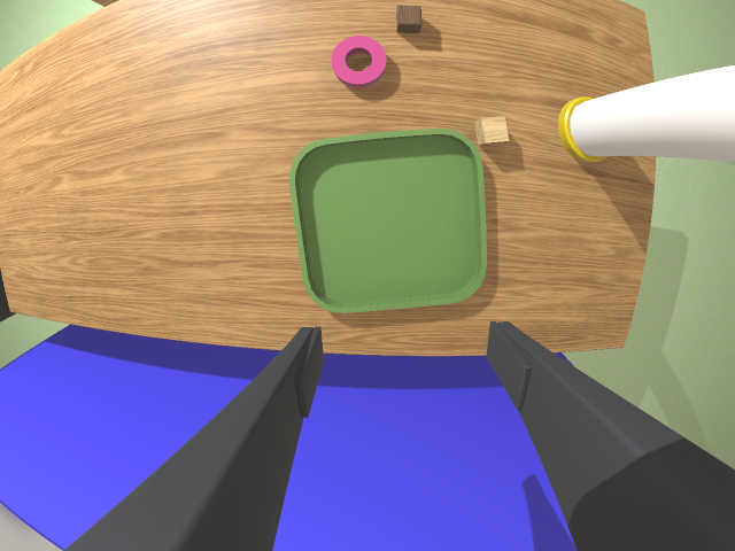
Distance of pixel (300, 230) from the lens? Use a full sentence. From the viewpoint of this photo, pixel (300, 230) is 0.398 m away.
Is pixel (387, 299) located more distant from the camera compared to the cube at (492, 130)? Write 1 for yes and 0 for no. 1
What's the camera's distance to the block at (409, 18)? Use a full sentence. From the look of it, the block at (409, 18) is 0.316 m from the camera.
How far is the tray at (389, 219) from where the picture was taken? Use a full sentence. From the viewpoint of this photo, the tray at (389, 219) is 0.412 m away.
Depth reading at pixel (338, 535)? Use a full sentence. The camera sees pixel (338, 535) at a depth of 0.298 m.
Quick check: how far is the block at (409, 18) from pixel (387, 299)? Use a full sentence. The distance of the block at (409, 18) from pixel (387, 299) is about 0.356 m.
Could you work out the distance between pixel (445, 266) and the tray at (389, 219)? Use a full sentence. Measured in 3D, the distance from pixel (445, 266) to the tray at (389, 219) is 0.093 m.
